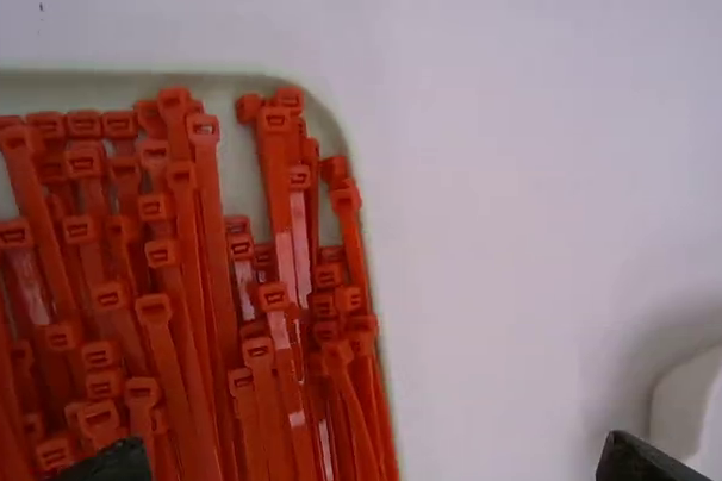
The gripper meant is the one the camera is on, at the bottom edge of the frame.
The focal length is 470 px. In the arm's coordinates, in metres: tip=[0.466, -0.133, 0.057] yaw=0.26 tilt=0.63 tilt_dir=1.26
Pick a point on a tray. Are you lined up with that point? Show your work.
Tray: at (259, 193)
Where the gripper would land, going straight down: (305, 406)
Offset right in the image ≈ -0.014 m
Offset up in the image ≈ 0.073 m
Image right, in the arm's axes = (cos(yaw), sin(yaw)) = (cos(0.26), sin(0.26)) = (0.966, 0.257)
Image up, in the arm's axes = (-sin(yaw), cos(yaw)) = (-0.257, 0.966)
Move = offset right * image right + offset up * image up = -0.014 * (0.966, 0.257) + 0.073 * (-0.257, 0.966) = (-0.032, 0.067) m
Goal = tip + move = (0.466, -0.133) + (-0.032, 0.067) = (0.434, -0.066) m
Distance to move = sqrt((-0.032)^2 + 0.067^2) = 0.074 m
Lined up (within 0.02 m)? 0.074 >= 0.02, so no
